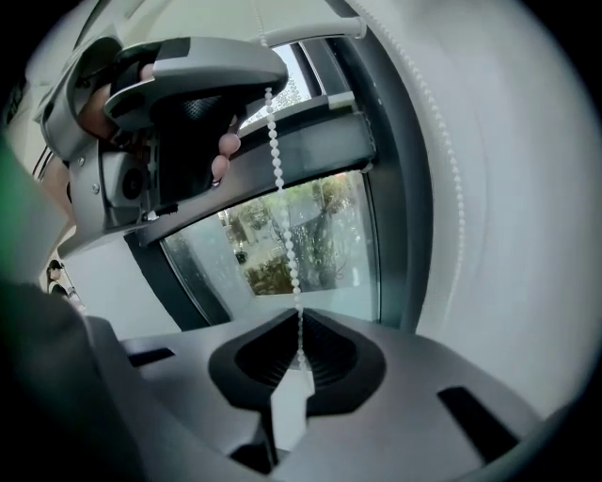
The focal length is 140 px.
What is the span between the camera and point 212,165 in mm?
94

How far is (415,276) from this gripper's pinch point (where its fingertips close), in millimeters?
143

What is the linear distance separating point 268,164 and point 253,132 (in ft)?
0.160

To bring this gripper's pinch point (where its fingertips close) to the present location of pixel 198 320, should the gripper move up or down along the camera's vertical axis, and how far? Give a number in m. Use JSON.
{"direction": "down", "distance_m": 0.328}

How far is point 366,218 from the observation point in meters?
0.292

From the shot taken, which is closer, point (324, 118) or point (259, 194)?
point (324, 118)

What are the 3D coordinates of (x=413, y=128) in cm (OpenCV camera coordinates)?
(10.4, -10.3, 9.2)

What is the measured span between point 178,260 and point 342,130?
27.82 inches

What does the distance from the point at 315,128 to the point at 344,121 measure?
0.127ft

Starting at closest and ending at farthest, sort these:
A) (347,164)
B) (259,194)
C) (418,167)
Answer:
(418,167) → (347,164) → (259,194)

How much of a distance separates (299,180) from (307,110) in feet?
0.300

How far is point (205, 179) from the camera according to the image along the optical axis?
95 mm

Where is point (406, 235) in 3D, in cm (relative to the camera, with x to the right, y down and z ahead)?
(11.4, -0.3, 13.4)

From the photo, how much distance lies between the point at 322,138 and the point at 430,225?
163 millimetres

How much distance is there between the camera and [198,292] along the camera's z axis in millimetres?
545

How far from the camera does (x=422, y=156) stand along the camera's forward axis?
99 mm

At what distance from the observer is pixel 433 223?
115 millimetres

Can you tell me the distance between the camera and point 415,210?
4.63 inches

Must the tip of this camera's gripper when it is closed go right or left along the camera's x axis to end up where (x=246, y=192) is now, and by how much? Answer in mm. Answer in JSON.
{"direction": "left", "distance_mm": 79}

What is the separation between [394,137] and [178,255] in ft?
2.405

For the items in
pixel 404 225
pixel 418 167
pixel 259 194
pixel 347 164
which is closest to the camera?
pixel 418 167

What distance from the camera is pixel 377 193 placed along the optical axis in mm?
209

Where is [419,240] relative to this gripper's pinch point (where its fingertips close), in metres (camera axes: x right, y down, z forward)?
(0.130, -0.051, 0.018)

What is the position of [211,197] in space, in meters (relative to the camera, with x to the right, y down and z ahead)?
(-0.163, -0.074, 0.225)

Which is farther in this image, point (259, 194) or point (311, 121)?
point (259, 194)

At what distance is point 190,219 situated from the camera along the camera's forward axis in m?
0.256
